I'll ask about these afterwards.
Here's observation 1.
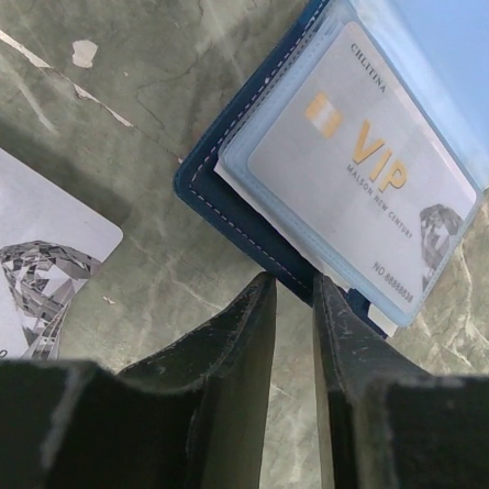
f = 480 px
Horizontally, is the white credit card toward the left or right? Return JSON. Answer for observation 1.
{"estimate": "right"}

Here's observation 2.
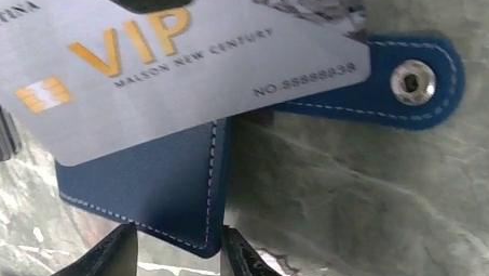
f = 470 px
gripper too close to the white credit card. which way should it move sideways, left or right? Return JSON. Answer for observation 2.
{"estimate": "right"}

